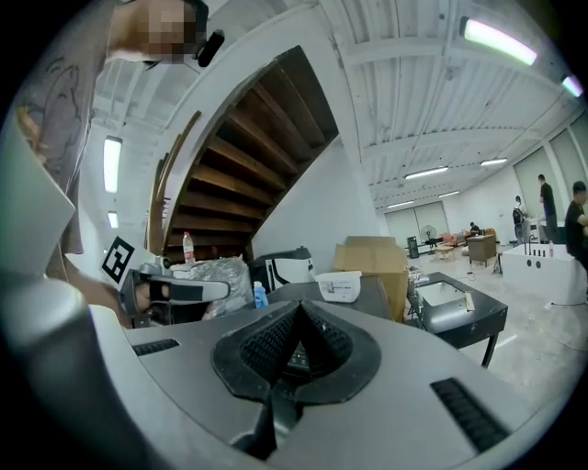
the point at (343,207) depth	171 cm
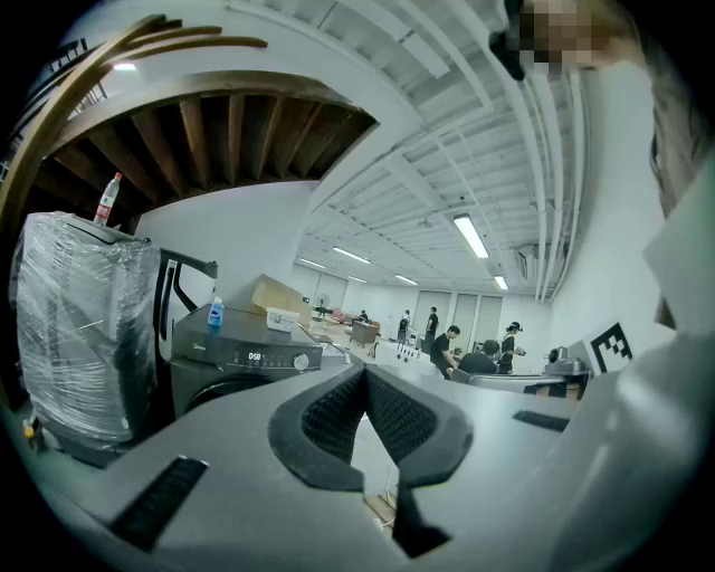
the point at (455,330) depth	284 cm
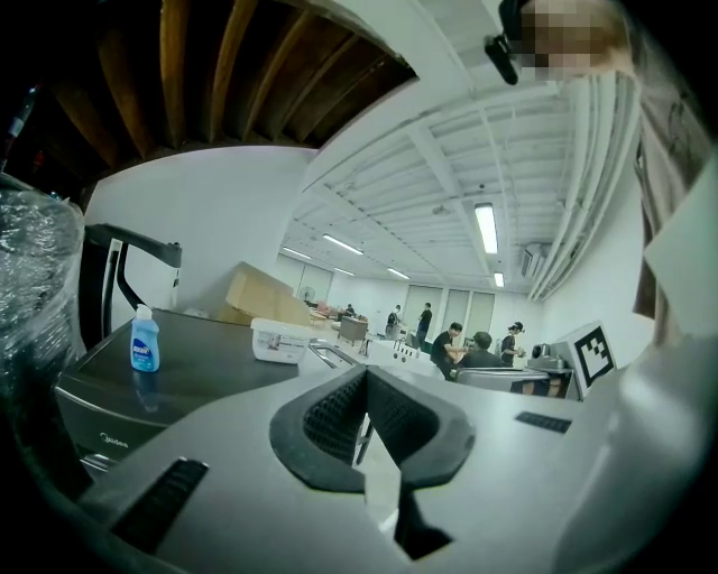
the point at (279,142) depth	120 cm
